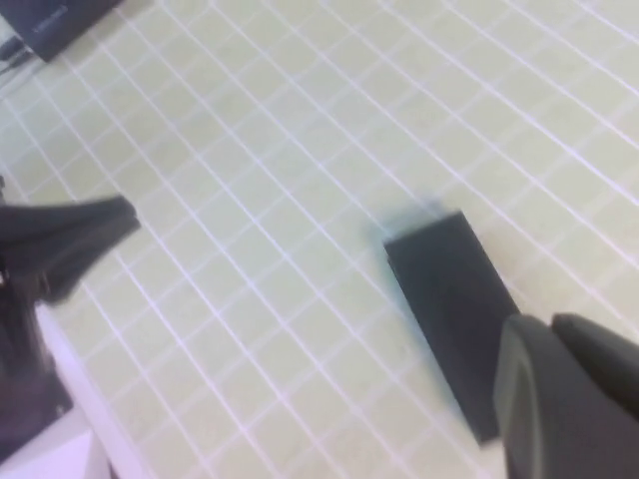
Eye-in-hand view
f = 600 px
- Tell me which of the case at pixel x=444, y=289 and pixel x=230, y=243 is more distant from the lens.
- pixel x=230, y=243
- Who is nearer to the camera, pixel x=314, y=244 or pixel x=566, y=412?
- pixel x=566, y=412
- What's the spatial distance between pixel x=477, y=153 and the case at pixel x=444, y=289?
- ~14.7 cm
- Is pixel x=565, y=209 more than 80 cm from where the picture was taken?
- nope
- I need to know which is nearer the camera, pixel x=485, y=209 or pixel x=39, y=272.
- pixel x=39, y=272
- From where this photo was taken, how far away is pixel x=477, y=153?
- ~54.0 cm
- Length of the straight line joining pixel x=39, y=272 and pixel x=314, y=244?
- ~25.6 cm
